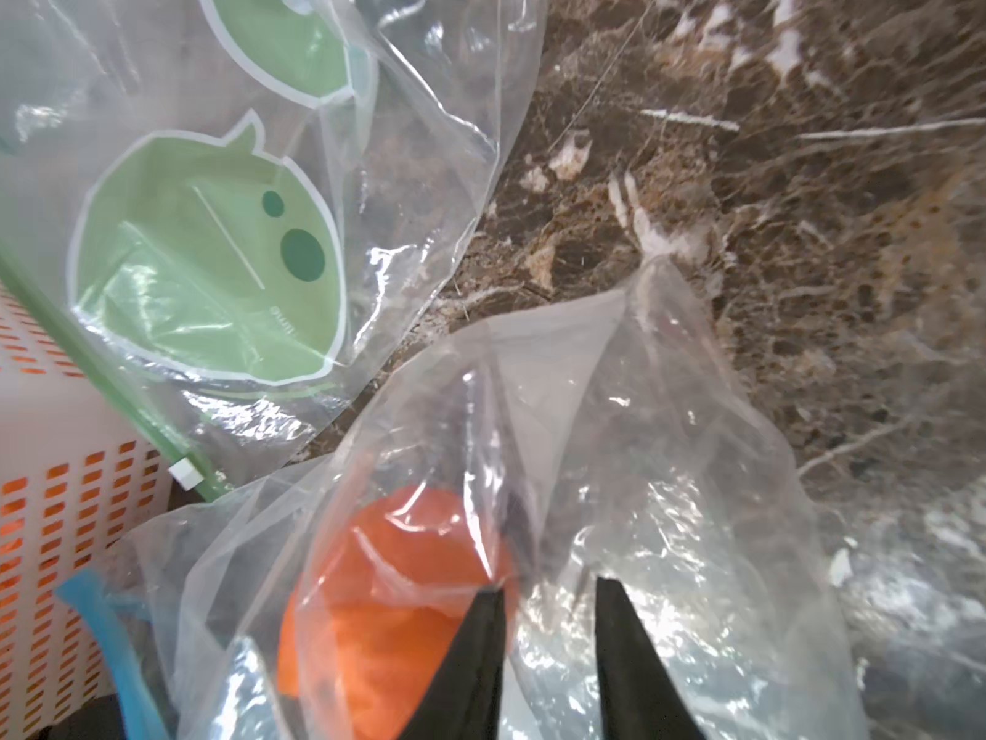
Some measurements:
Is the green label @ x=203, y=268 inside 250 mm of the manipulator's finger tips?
yes
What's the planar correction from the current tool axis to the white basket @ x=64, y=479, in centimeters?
Go 22.7 cm to the left and 4.1 cm down.
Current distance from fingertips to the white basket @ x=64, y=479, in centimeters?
Around 24.6 cm to the white basket @ x=64, y=479.
